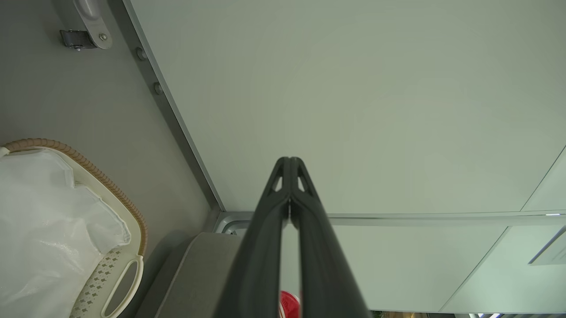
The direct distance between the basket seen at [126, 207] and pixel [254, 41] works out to 44 cm.
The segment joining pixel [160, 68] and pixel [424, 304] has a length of 158 cm.
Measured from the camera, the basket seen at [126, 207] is 39 cm away.
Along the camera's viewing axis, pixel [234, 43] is 51 cm out.
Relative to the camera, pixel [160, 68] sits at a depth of 57 cm.
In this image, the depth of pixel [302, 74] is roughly 54 cm.
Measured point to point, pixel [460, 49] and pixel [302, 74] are 34 cm apart.
